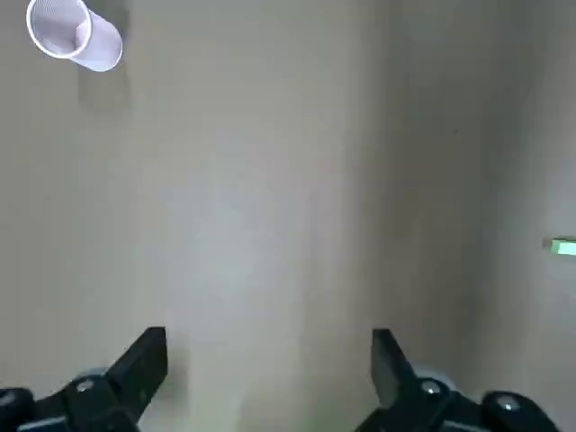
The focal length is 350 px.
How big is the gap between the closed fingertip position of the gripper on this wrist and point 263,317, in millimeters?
515

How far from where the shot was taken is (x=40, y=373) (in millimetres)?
692

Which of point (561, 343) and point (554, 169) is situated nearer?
point (554, 169)

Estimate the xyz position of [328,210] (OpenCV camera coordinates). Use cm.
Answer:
(6.9, -1.9, 61.3)

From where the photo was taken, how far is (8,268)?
25.84 inches

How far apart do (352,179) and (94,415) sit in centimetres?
55.7

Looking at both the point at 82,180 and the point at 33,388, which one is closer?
the point at 82,180

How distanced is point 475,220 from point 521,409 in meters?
0.588

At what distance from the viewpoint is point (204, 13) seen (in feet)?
1.855

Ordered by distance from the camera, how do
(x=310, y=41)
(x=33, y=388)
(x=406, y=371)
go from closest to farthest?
(x=406, y=371) < (x=310, y=41) < (x=33, y=388)

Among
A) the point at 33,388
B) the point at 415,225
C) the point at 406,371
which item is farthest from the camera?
the point at 33,388

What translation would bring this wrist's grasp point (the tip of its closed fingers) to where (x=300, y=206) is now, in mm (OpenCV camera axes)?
(27, -76, 458)

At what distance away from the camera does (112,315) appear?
0.665 m

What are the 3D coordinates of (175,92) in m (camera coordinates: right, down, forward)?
(-0.194, -0.218, 0.588)

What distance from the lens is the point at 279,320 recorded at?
0.653 meters

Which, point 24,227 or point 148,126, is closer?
point 148,126

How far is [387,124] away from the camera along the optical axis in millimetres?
584

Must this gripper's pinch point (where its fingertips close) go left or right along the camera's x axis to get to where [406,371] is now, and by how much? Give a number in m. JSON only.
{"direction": "right", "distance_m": 0.044}

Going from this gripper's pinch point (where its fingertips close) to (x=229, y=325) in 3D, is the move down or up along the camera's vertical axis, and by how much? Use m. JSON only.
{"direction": "down", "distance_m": 0.146}

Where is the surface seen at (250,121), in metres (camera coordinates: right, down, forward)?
(-0.066, -0.168, 0.592)

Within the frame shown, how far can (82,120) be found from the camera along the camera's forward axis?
603 mm

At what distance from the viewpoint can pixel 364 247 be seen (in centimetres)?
62.3

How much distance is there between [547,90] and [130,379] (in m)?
0.705

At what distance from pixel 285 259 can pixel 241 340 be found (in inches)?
7.16

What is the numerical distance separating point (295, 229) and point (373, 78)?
0.936 feet

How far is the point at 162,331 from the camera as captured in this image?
14.5cm

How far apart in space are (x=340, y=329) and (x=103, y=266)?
1.506ft
